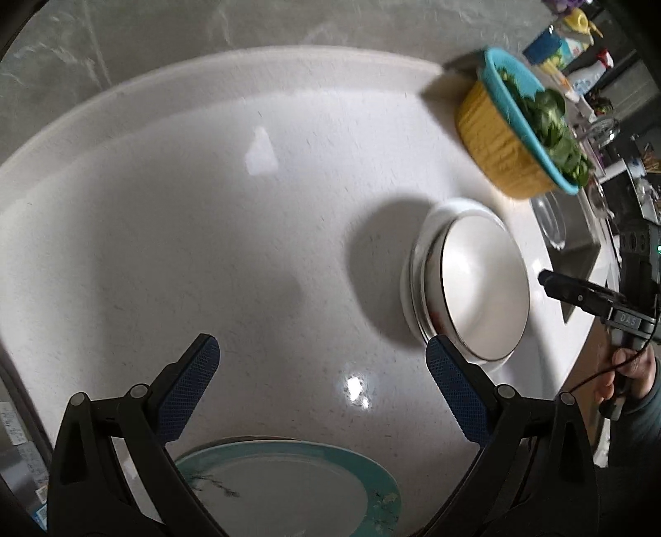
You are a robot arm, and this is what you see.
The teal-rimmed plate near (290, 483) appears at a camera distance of 0.15 meters.
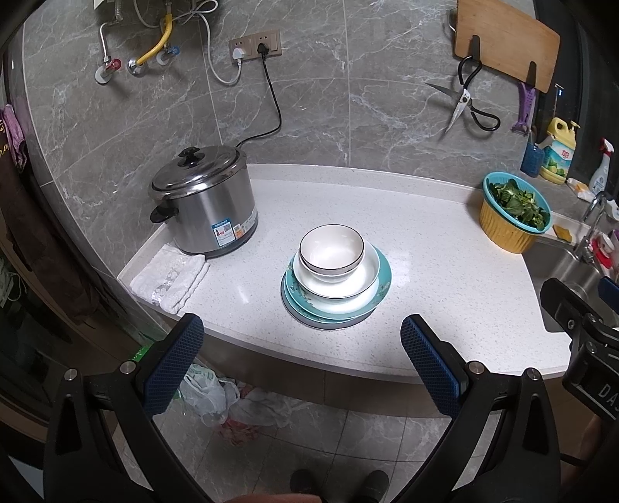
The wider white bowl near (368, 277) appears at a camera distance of 0.43 meters.
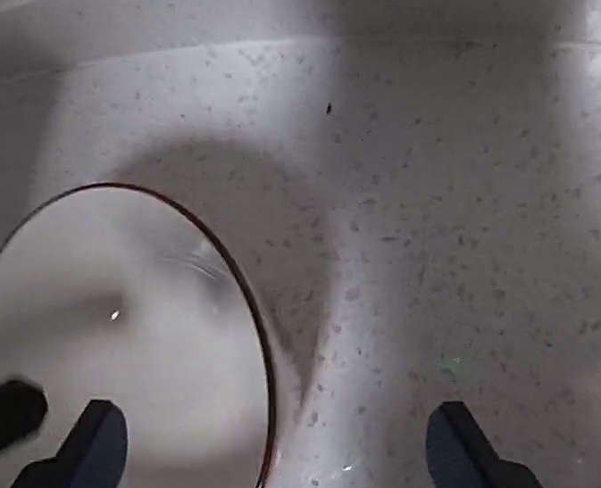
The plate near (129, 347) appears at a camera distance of 0.20 meters.
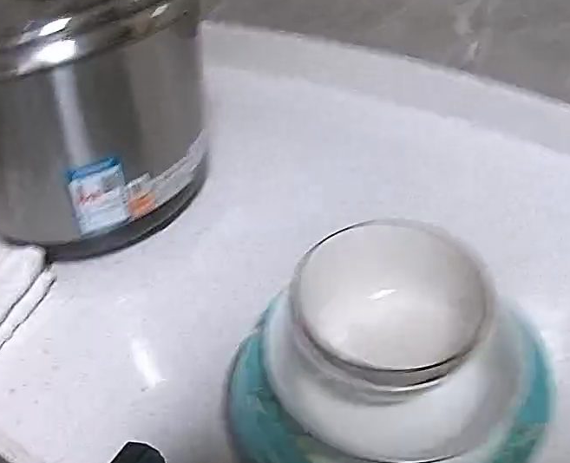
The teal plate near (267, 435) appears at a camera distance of 0.33 meters.
